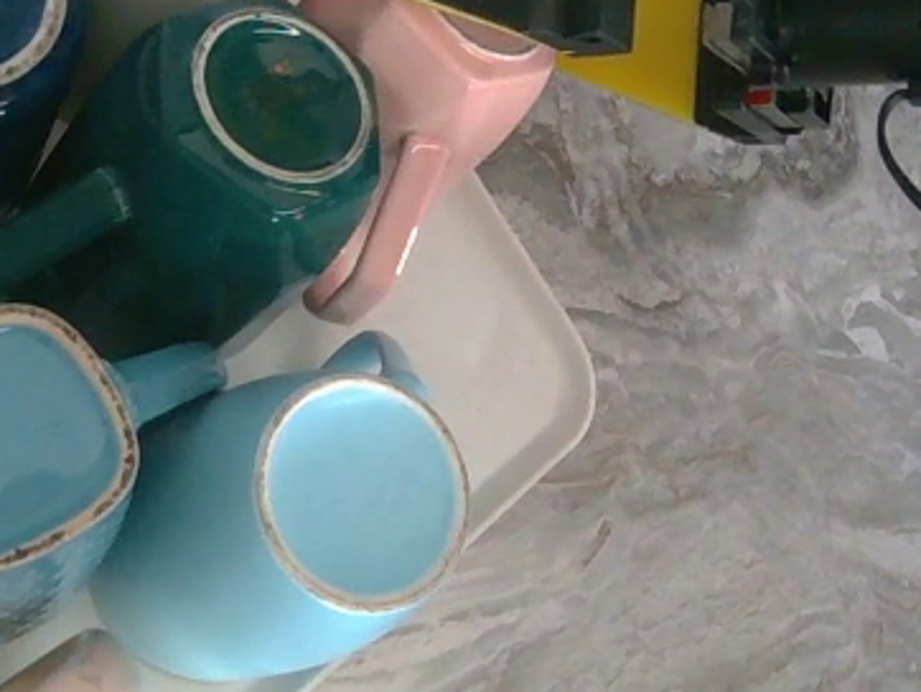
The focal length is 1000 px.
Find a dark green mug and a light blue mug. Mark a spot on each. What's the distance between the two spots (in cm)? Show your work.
Dark green mug: pixel (209, 179), depth ~ 23.0 cm
Light blue mug: pixel (293, 522), depth ~ 22.3 cm
Offset in the image plane ~ 8.1 cm
Depth offset = 23.0 - 22.3 = 0.7 cm
Total distance = sqrt(offset in the image plane**2 + depth offset**2) = sqrt(8.1**2 + 0.7**2) = 8.1 cm
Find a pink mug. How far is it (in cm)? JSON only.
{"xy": [459, 82], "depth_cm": 28.4}
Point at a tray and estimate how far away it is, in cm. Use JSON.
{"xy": [505, 362], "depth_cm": 40.1}
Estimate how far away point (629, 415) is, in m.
0.43
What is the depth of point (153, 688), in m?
0.30
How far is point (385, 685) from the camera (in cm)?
34.0
